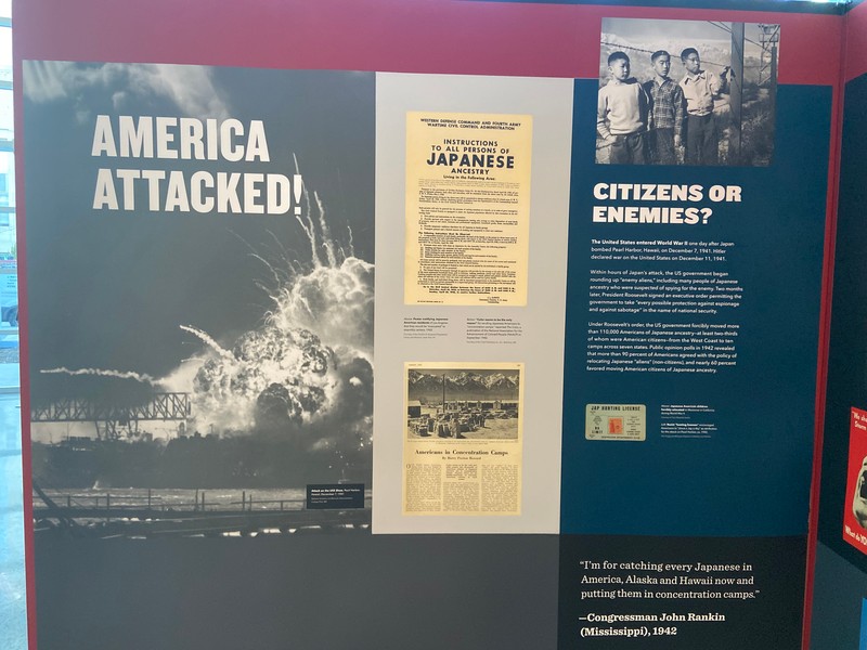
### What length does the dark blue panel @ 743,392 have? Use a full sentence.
At full length, the dark blue panel @ 743,392 measures close to 1.3 m.

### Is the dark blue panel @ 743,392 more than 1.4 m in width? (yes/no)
no

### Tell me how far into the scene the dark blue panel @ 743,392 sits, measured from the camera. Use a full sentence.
In this image, the depth of the dark blue panel @ 743,392 is roughly 1.7 m.

